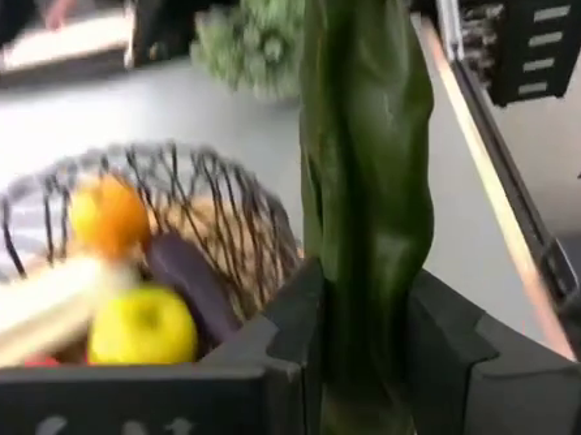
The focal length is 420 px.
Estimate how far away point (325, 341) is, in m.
0.095
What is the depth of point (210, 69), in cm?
47.0
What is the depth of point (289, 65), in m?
0.446
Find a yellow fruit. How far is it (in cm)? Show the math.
Position in the image: (143, 331)
Edges: (91, 325), (194, 325)
Size in the image = 194 - 91 = 103 px
Actual size: about 6.8 cm
Depth = focal length * actual size / size in the image = 420 * 6.8 / 103 = 27.7 cm
